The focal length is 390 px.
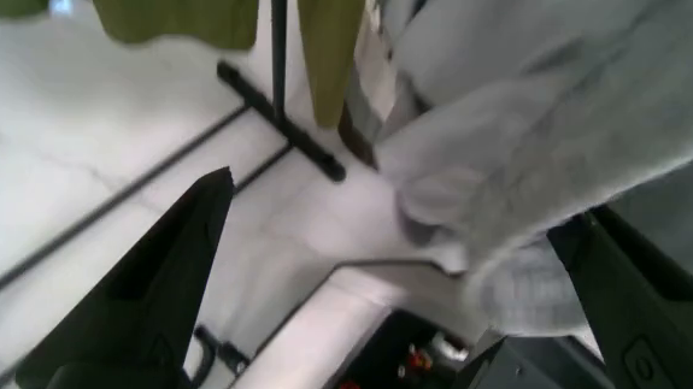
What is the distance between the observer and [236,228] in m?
0.812

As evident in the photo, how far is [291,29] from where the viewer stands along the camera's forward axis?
103.3cm

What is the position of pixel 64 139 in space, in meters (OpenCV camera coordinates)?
(-0.593, -0.117, 0.823)

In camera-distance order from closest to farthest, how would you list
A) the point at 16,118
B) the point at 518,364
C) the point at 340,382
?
1. the point at 518,364
2. the point at 340,382
3. the point at 16,118

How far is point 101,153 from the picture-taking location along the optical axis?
824mm

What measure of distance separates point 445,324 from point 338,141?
0.500 metres

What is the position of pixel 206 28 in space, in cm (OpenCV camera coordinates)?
(-16.6, -19.8, 46.3)

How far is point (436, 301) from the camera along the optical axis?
1.831ft

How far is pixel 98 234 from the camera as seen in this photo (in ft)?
2.496

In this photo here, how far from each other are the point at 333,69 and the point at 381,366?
1.293 ft

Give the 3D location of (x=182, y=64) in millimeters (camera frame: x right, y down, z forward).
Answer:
(-392, -312, 936)

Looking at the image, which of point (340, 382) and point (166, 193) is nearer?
point (340, 382)

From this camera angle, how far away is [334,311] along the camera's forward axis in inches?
21.57

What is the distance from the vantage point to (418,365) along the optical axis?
1.771 ft

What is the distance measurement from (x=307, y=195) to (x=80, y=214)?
450 millimetres

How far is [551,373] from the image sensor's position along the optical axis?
0.306 meters

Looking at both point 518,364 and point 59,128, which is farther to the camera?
point 59,128

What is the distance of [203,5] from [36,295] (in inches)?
24.47

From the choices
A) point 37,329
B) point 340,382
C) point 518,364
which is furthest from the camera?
point 37,329

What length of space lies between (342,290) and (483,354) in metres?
0.273

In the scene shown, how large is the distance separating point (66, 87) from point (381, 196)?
0.742 metres

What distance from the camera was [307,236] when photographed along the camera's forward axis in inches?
32.72

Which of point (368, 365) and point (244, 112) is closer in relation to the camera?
point (368, 365)
